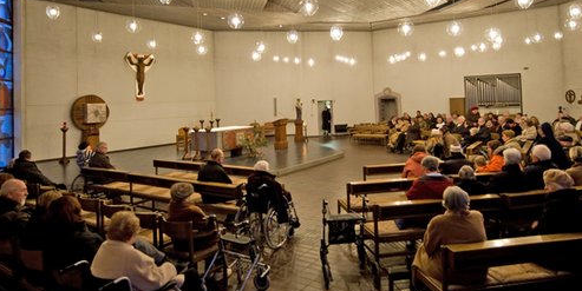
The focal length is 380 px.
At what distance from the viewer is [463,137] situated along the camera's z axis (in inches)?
420

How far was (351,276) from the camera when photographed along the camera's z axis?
3.73 meters

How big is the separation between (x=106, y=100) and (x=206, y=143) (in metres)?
5.39

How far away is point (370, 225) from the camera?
395 centimetres

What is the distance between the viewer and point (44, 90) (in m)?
11.3

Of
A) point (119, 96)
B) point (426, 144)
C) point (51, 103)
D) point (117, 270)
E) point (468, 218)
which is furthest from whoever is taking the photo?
point (119, 96)

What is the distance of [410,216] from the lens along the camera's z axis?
3.68m

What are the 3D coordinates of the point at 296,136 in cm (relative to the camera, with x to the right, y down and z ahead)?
(22, -42, 1495)

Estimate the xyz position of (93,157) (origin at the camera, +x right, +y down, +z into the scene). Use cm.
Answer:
(-357, 19, 682)

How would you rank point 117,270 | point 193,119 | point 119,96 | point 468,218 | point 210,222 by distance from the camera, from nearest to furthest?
point 117,270 < point 468,218 < point 210,222 < point 119,96 < point 193,119

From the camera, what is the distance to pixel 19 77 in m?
10.5

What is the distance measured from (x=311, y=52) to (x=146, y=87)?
8100 mm

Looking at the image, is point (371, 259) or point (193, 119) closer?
point (371, 259)

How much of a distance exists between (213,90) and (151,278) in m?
16.1

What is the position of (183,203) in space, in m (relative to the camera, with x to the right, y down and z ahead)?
(-0.98, 0.51, 3.46)

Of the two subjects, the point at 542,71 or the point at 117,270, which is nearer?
the point at 117,270

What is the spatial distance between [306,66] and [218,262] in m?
15.8

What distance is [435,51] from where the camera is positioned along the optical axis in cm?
1716

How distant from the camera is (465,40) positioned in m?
16.3

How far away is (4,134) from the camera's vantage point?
33.5 ft

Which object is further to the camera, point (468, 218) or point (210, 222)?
point (210, 222)

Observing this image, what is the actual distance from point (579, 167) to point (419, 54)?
14.5 m

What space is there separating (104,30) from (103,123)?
3.25 meters
